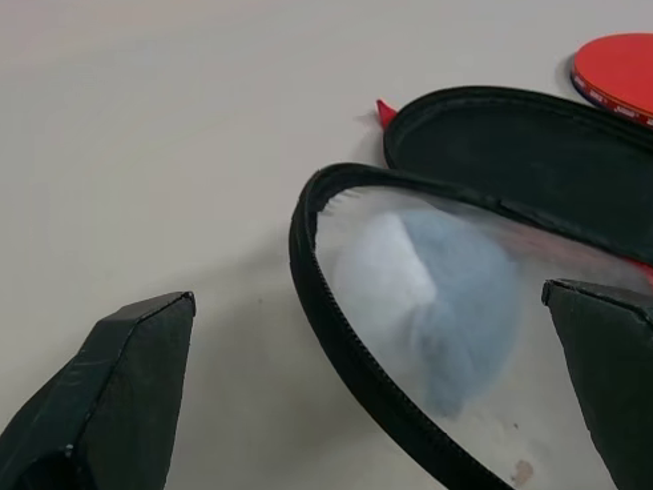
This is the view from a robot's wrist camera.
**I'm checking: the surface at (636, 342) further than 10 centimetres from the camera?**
No

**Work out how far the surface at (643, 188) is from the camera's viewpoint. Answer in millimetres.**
It's 302 millimetres away.

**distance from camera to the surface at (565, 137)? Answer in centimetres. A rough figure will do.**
It's roughly 33 centimetres from the lens.

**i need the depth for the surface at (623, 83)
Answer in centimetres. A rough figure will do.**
38 centimetres, roughly.

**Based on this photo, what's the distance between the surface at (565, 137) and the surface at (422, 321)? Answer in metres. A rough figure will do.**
Best guess: 0.24 metres.

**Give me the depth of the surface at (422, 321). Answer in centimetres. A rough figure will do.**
Somewhere near 14 centimetres.

